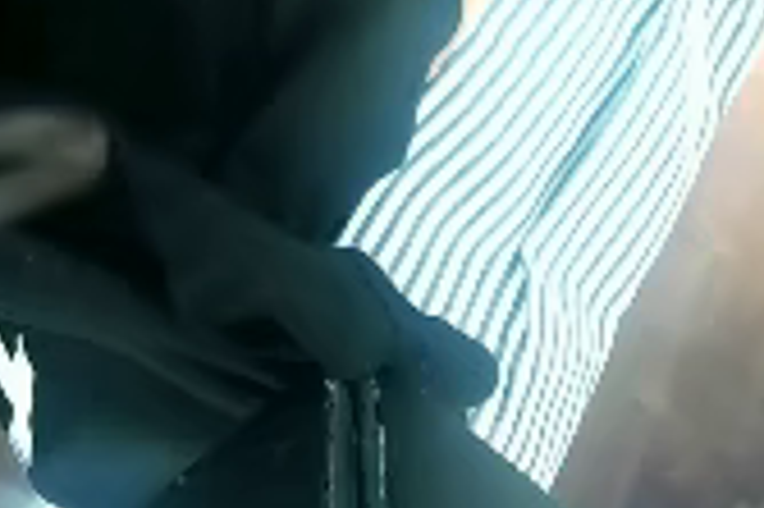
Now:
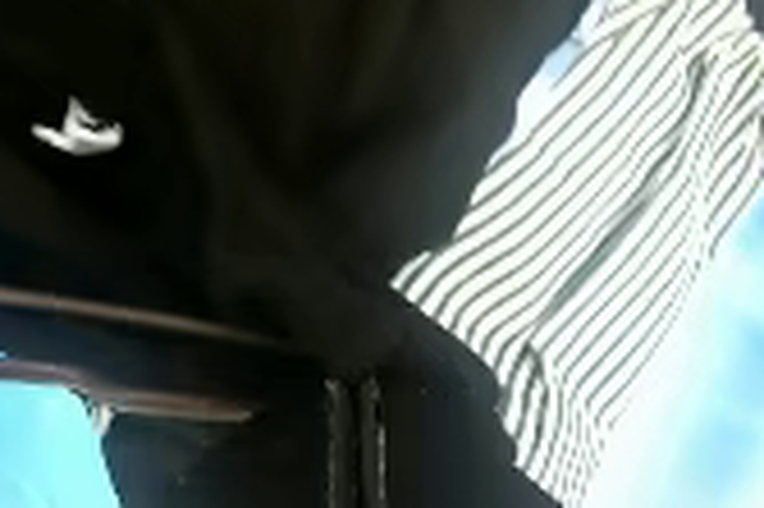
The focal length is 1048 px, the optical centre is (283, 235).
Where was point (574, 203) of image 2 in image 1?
[547, 87]
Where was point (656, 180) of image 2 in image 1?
[644, 41]
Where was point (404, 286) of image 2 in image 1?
[369, 214]
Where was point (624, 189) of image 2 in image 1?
[606, 58]
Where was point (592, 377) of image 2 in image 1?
[598, 273]
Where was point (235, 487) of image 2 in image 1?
on the gripper
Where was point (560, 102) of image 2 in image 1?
out of view
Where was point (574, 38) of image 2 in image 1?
out of view
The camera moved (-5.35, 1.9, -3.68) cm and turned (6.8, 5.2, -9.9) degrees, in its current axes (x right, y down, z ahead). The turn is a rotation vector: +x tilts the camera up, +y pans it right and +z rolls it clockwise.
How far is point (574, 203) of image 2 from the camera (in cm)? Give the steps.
Match in image 1: (547, 87)
Lens distortion: small
Without the rotation = (547, 87) rotated by (-6.8, -5.2, 9.9) degrees = (457, 252)
Parallax in x = 457 - 574 = -117 px
Pixels from centre = 457 - 283 = 174 px
Depth = (focal length * move right - pixels from centre * move ahead) / parallax = (1048 * (-5.35) - 174 * (-3.68)) / (-117) = (-5606.8 - (-640.32)) / (-117) = -4966.48 / (-117) = 42.4 cm
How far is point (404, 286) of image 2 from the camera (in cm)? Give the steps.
Match in image 1: (369, 214)
Lens distortion: small
Without the rotation = (369, 214) rotated by (-6.8, -5.2, 9.9) degrees = (266, 345)
Parallax in x = 266 - 404 = -138 px
Pixels from centre = 266 - 283 = -17 px
Depth = (focal length * move right - pixels from centre * move ahead) / parallax = (1048 * (-5.35) - (-17) * (-3.68)) / (-138) = (-5606.8 - 62.56) / (-138) = -5669.36 / (-138) = 41.1 cm
